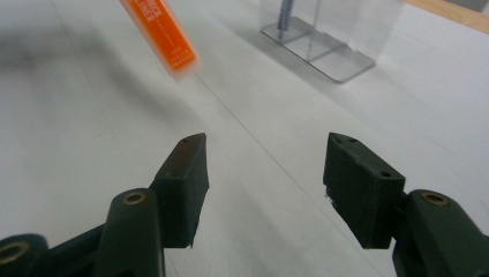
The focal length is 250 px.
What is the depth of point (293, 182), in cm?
17.3
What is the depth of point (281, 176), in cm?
17.6
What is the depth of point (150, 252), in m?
0.05
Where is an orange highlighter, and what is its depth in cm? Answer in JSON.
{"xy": [151, 14], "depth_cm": 16.1}
